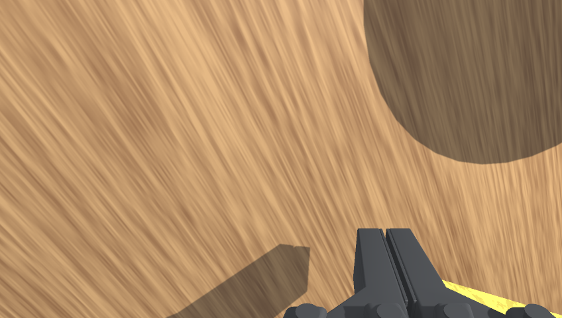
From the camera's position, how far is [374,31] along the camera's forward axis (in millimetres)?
112

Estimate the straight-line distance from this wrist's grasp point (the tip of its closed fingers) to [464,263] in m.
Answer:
0.057

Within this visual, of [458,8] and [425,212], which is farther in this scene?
[425,212]

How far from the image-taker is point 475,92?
5.07 inches

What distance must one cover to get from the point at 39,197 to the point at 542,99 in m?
0.140

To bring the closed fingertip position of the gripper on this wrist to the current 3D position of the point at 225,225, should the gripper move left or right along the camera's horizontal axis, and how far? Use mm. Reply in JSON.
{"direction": "left", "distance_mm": 41}

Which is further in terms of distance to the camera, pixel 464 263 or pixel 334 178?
pixel 464 263

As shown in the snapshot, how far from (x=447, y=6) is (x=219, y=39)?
5.8 centimetres

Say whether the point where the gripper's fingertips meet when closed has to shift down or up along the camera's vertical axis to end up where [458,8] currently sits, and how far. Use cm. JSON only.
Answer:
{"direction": "up", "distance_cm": 6.3}

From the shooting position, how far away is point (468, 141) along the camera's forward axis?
5.35 inches

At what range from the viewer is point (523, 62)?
5.10 inches

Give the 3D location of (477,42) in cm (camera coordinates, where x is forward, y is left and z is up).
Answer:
(12.2, -5.2, 3.1)

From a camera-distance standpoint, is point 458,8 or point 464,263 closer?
point 458,8

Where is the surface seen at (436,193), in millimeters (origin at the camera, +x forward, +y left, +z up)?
(141, -48, -11)

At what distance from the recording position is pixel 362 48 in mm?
113

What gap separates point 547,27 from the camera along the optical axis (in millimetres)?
127

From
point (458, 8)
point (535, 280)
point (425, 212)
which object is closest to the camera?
point (458, 8)

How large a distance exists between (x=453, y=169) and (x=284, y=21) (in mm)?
71

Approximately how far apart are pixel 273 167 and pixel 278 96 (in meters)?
0.019

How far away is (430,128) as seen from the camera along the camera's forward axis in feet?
0.425

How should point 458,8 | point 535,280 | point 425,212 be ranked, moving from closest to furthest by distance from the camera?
point 458,8
point 425,212
point 535,280

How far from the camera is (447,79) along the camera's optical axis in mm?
124

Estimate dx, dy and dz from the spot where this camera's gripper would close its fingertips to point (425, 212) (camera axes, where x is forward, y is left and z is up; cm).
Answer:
(2.4, -1.9, 0.8)

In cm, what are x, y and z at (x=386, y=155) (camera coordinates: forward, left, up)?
(12.9, -3.0, 0.1)

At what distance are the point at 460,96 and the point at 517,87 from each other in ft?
0.062

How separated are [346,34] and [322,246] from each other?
0.203 ft

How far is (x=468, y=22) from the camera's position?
0.119 metres
